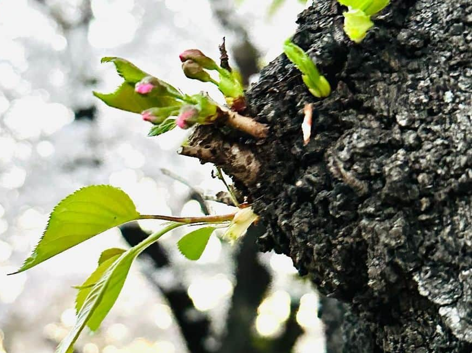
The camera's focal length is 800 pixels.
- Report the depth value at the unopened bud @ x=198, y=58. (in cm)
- 23.5 centimetres
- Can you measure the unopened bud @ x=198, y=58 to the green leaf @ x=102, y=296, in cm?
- 7.5 centimetres
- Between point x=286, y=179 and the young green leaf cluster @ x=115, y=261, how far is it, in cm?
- 5.8 centimetres
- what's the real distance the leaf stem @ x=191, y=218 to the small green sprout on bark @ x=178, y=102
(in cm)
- 4.2 centimetres
